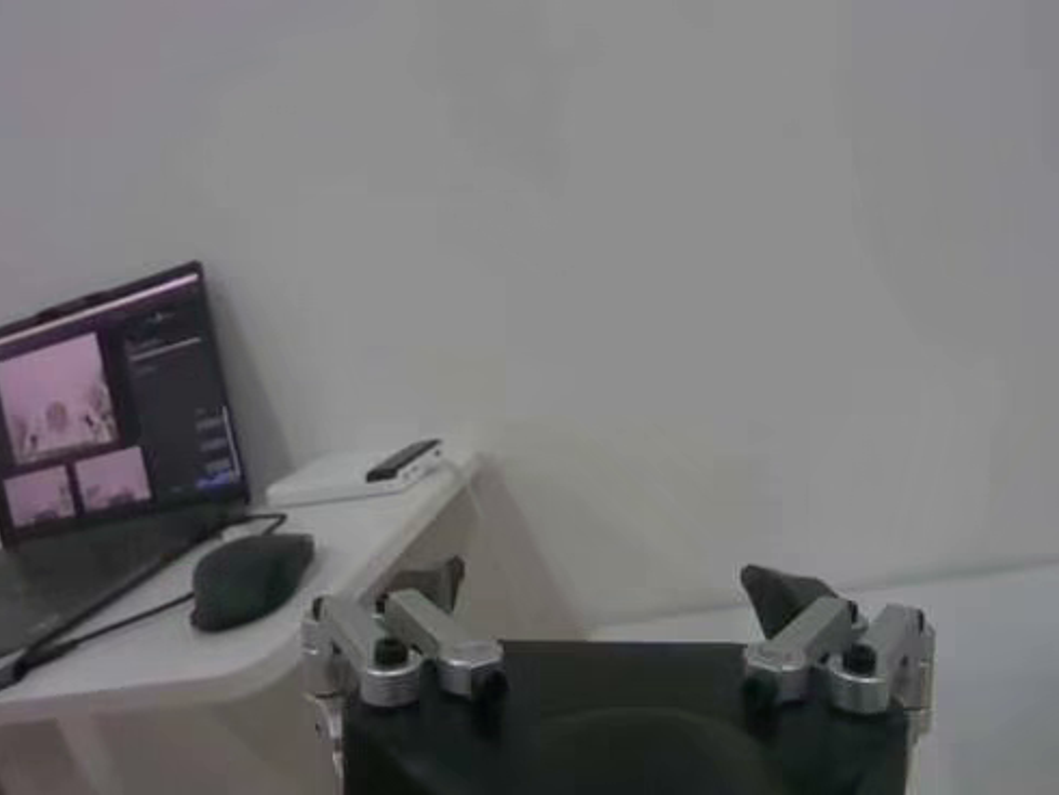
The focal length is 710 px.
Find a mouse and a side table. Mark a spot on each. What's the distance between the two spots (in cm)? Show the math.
Mouse: at (249, 580), depth ≈ 44.2 cm
Side table: at (143, 647), depth ≈ 44.3 cm
Difference across the image ≈ 8.0 cm
Depth difference = 44.3 - 44.2 = 0.1 cm
Straight-line distance = √(difference across the image² + depth difference²) = √(8.0² + 0.1²) = 8.0 cm
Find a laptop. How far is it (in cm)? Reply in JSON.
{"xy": [91, 409], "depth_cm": 75.6}
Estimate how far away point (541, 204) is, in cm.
61.8
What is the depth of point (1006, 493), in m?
0.589
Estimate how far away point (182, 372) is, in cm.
72.1
